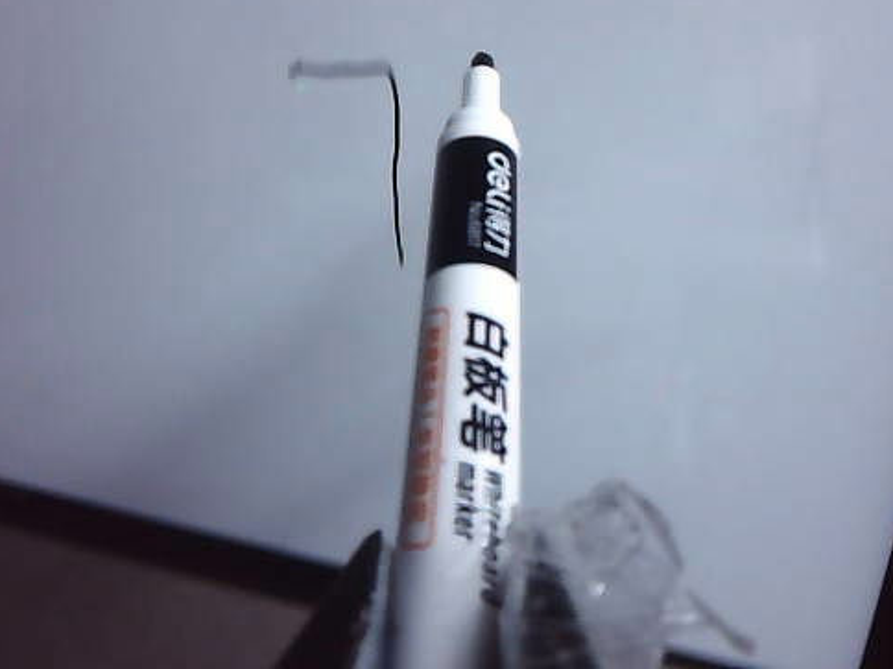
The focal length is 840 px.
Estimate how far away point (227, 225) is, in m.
0.498
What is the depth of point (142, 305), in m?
0.537
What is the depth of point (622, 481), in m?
0.490
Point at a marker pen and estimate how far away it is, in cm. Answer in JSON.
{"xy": [462, 358], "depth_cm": 11.0}
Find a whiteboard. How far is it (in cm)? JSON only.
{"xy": [729, 153], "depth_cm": 40.8}
